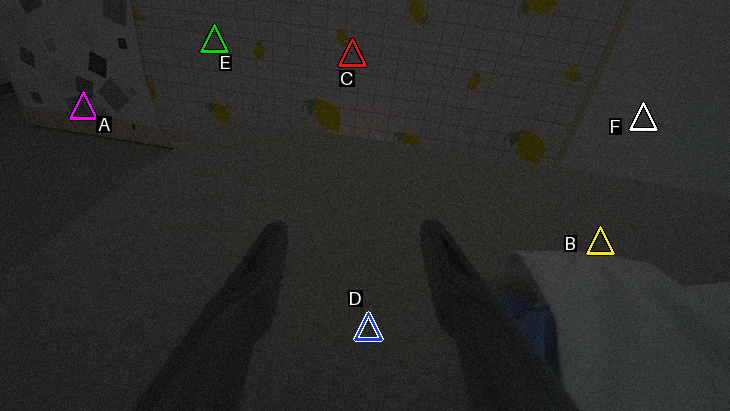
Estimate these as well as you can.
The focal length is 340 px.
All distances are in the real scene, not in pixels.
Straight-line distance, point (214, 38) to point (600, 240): 1025 millimeters.
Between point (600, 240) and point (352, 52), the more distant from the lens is point (352, 52).
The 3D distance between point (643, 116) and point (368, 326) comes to 1222 millimeters.
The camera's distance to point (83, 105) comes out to 1108 millimeters.
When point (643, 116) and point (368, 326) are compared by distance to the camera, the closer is point (368, 326).
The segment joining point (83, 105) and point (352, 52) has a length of 953 millimeters.
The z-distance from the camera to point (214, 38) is 946 millimeters.
